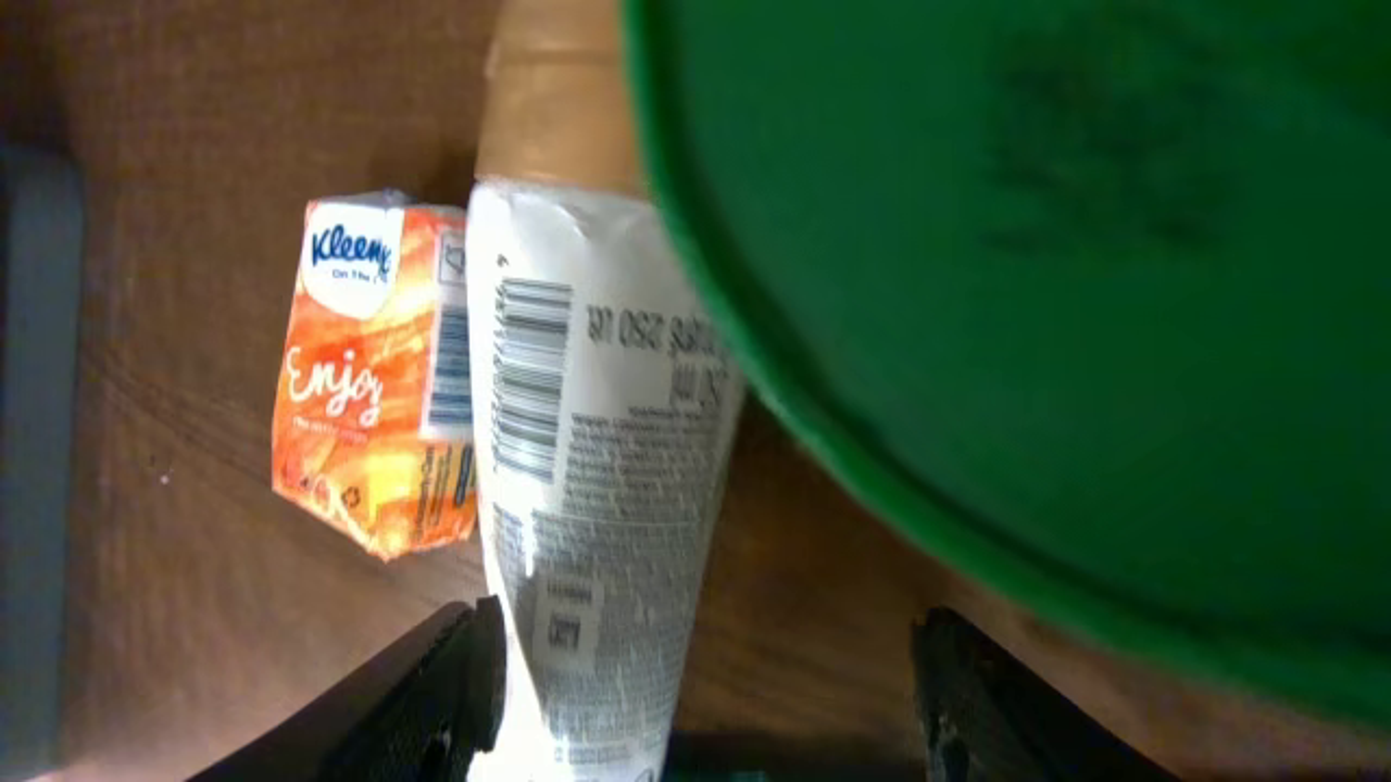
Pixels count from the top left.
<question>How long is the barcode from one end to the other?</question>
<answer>Roughly 2.5 centimetres</answer>
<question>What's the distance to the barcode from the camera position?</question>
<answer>Roughly 9.2 centimetres</answer>
